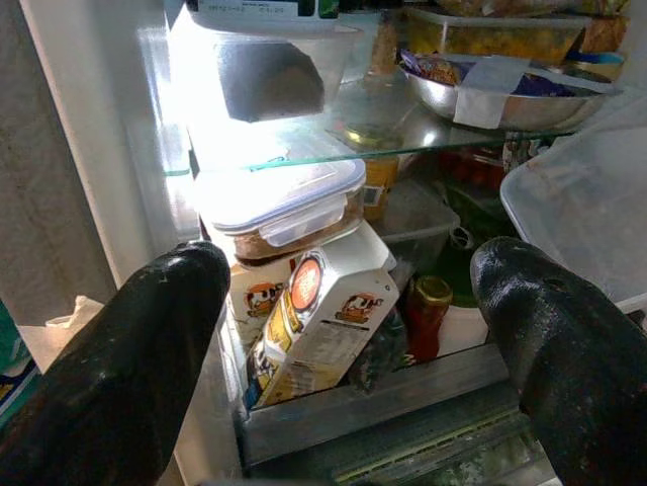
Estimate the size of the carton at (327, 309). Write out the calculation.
Physical size ≈ 19.3 cm
Edge pixels: (261, 405), (378, 236)
Size in the image = √((378 - 261)² + (405 - 236)²) = 206 px
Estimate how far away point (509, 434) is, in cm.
50.4
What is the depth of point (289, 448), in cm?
43.5
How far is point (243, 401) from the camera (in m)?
0.390
